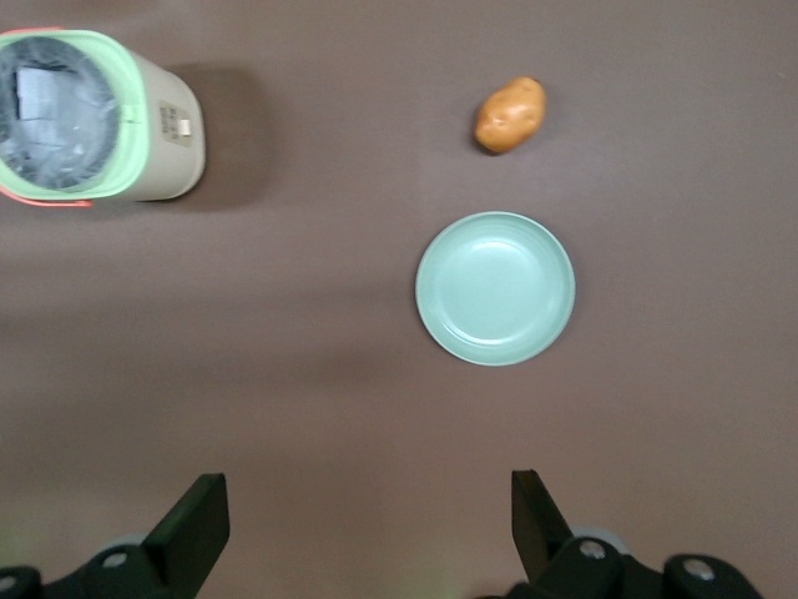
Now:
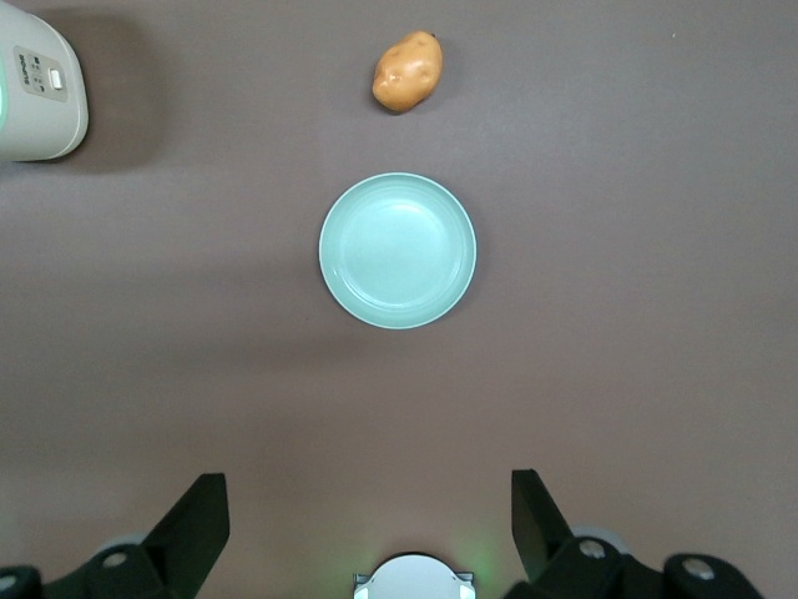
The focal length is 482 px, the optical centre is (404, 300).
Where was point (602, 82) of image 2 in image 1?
[705, 122]
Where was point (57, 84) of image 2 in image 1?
[186, 131]
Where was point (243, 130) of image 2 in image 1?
[347, 170]
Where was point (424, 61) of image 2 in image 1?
[529, 106]
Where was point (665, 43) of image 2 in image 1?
[772, 82]
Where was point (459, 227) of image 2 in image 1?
[556, 265]
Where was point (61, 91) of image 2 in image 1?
[188, 138]
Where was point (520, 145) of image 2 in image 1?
[619, 184]
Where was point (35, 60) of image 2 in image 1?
[172, 111]
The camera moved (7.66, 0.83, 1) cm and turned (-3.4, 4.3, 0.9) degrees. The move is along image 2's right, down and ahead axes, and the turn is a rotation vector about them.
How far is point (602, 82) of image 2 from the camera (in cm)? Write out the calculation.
In image 1: (705, 122)
Lens distortion: small
With the camera's turn undone = (705, 122) rotated by (3.4, -4.3, -0.9) degrees = (660, 93)
Parallax in x = 660 - 602 = 58 px
Pixels from centre = 660 - 404 = 256 px
Depth = (focal length * move right - pixels from centre * move ahead) / parallax = (482 * 7.66 - 256 * 1) / 58 = (3692.12 - 256) / 58 = 3436.12 / 58 = 59.2 cm
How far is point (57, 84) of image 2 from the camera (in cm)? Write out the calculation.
In image 1: (186, 131)
Lens distortion: small
With the camera's turn undone = (186, 131) rotated by (3.4, -4.3, -0.9) degrees = (132, 95)
Parallax in x = 132 - 57 = 75 px
Pixels from centre = 132 - 404 = -272 px
Depth = (focal length * move right - pixels from centre * move ahead) / parallax = (482 * 7.66 - (-272) * 1) / 75 = (3692.12 - (-272)) / 75 = 3964.12 / 75 = 52.9 cm
